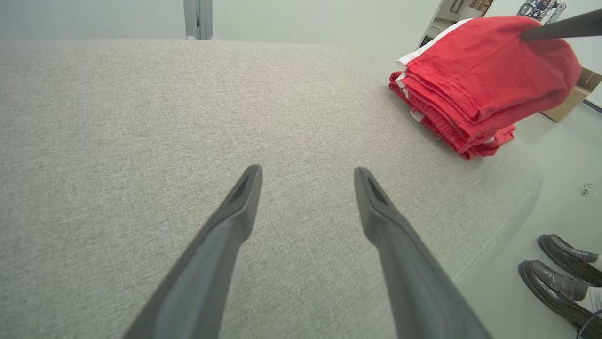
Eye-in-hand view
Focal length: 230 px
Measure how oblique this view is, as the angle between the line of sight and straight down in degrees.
43
